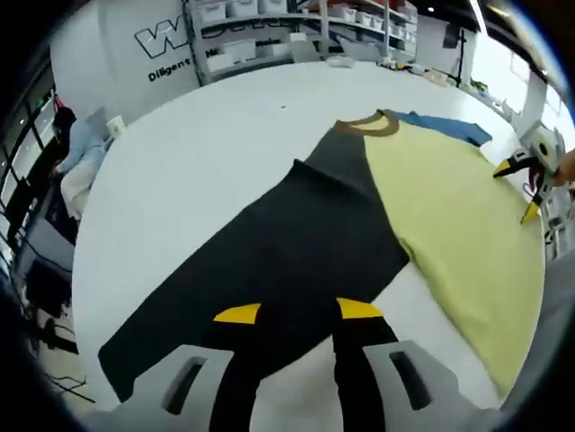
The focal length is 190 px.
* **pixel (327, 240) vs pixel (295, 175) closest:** pixel (327, 240)
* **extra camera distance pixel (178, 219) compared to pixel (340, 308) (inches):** 3.7
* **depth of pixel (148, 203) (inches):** 8.0
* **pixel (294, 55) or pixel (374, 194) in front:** pixel (374, 194)
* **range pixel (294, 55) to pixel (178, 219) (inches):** 85.1
